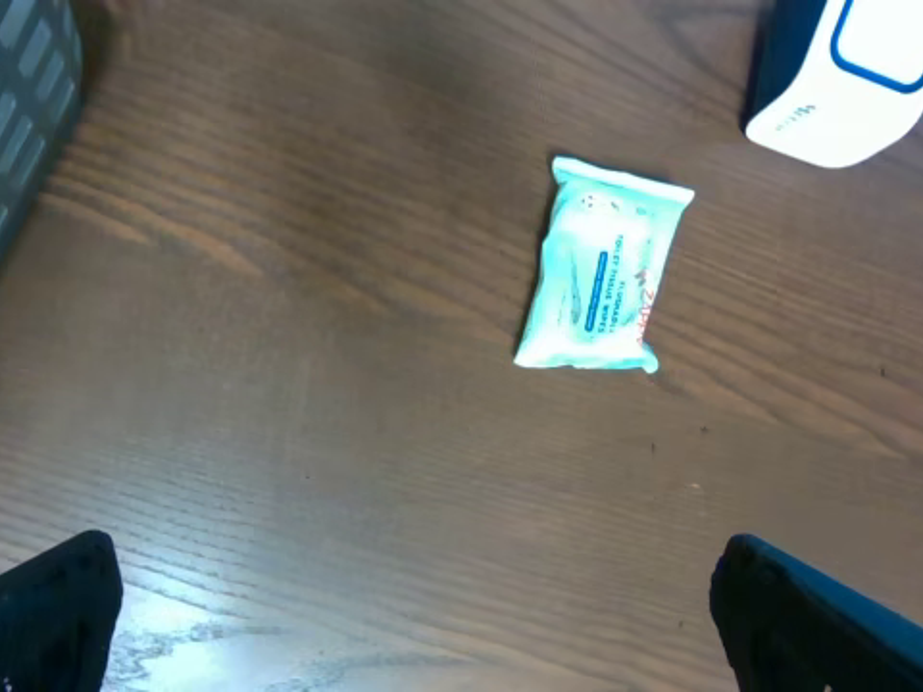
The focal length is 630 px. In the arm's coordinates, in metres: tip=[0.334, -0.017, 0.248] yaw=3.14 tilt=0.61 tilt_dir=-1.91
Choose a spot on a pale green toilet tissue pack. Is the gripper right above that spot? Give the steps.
Pale green toilet tissue pack: at (620, 210)
Where the gripper would land: (301, 460)
Error right in the picture ≈ 0.178 m
Error up in the picture ≈ 0.147 m
Picture right, in the arm's axes = (cos(yaw), sin(yaw)) = (cos(3.14), sin(3.14)) = (-1.000, 0.002)
Picture up, in the arm's axes = (-sin(yaw), cos(yaw)) = (-0.002, -1.000)
Move = error right · picture right + error up · picture up = 0.178 · (-1.000, 0.002) + 0.147 · (-0.002, -1.000) = (-0.178, -0.147) m
Target = tip + move = (0.334, -0.017) + (-0.178, -0.147) = (0.156, -0.164) m
Distance to move = √((-0.178)² + (-0.147)²) = 0.231 m
Lined up (within 0.02 m)? 0.231 ≥ 0.02, so no
